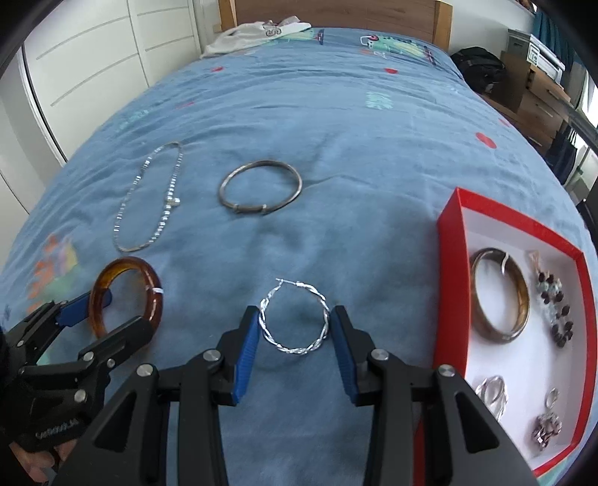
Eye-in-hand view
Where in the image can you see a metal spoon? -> No metal spoon visible.
Which has more distance from the camera: pixel (x=156, y=197) or pixel (x=233, y=421)? -> pixel (x=156, y=197)
Is there a red jewelry box in this image? -> Yes.
